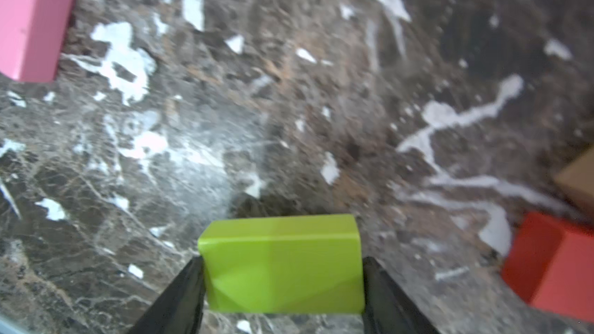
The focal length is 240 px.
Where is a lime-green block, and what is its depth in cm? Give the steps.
Pixel: (280, 265)
Edges: (204, 269), (361, 263)
Size in the image = sqrt((361 - 204)^2 + (269 - 263)^2) = 157 px
Physical size: about 5.8 cm
Distance = focal length * physical size / size in the image = 240 * 5.8 / 157 = 8.9 cm
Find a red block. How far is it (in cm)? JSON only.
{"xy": [560, 271], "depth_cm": 8.1}
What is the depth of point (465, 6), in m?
0.084
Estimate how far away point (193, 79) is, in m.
0.103
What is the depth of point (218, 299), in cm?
9.2
